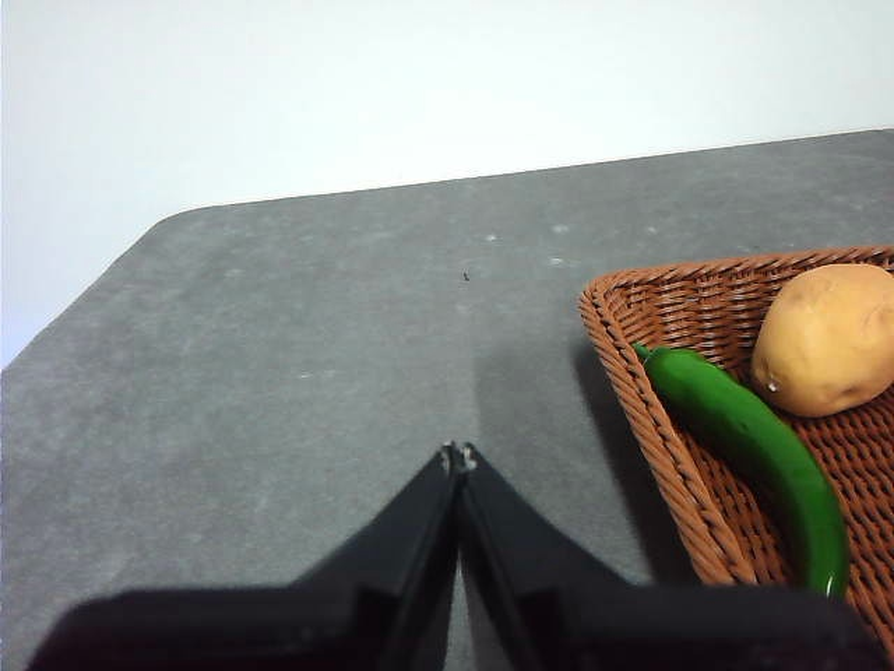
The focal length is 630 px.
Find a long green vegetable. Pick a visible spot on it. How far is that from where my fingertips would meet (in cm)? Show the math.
Where the fingertips would meet: at (457, 464), depth ≈ 13.3 cm
Long green vegetable: at (761, 453), depth ≈ 25.9 cm
Ahead = object depth − fingertip depth = 25.9 − 13.3 = 12.6 cm
Right of the fingertips ≈ 12.3 cm
Down from the fingertips ≈ 2.1 cm
Distance = √(ahead² + right² + down²) = √(12.6² + 12.3² + 2.1²) = 17.7 cm
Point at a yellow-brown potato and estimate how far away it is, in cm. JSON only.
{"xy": [831, 340], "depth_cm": 27.9}
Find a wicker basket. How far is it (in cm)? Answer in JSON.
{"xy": [629, 406], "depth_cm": 26.5}
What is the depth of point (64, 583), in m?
0.284
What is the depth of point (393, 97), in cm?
70.5
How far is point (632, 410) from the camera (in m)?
0.262
